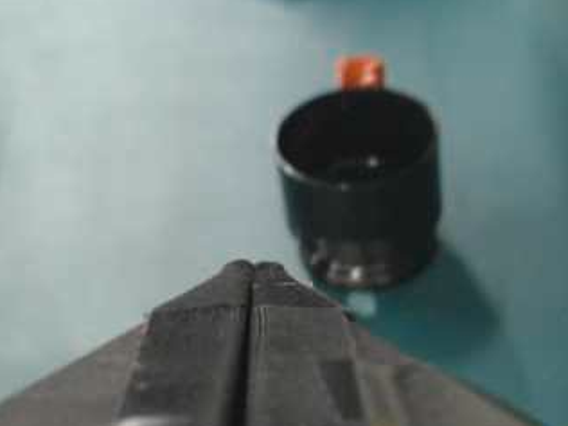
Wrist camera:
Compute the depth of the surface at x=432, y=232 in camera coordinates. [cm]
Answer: Roughly 49.9 centimeters.
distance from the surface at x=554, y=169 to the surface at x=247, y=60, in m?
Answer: I get 0.204 meters.
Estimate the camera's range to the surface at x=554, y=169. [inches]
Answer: About 21.7 inches from the camera.
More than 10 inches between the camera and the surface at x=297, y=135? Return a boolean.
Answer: True
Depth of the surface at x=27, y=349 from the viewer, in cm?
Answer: It's roughly 50.5 centimeters from the lens.
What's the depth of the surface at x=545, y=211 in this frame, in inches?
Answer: It's 20.8 inches away.
